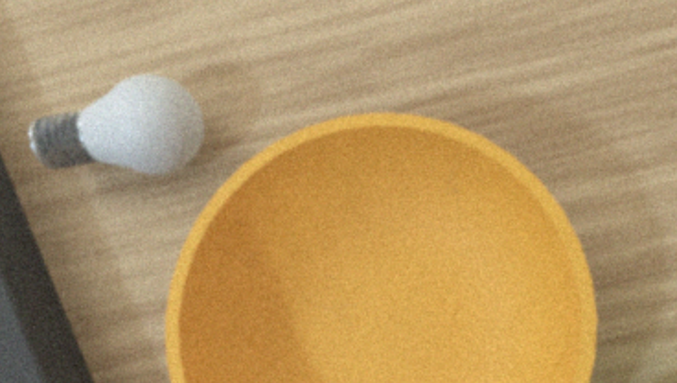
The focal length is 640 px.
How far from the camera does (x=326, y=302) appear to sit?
0.16 m

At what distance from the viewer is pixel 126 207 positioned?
7.29 inches

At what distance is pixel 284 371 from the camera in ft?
0.52

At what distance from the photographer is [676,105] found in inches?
6.43

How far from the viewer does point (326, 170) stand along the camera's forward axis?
15.9 cm

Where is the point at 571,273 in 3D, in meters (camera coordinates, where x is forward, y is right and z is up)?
(0.131, 0.050, -0.018)

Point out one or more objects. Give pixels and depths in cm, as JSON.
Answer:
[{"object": "bulb", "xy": [126, 129], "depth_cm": 16.5}, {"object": "bowl", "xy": [381, 330], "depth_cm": 15.7}]

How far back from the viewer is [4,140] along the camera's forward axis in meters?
0.20

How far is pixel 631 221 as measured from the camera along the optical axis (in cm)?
15.7

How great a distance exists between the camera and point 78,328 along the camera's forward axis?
0.18m
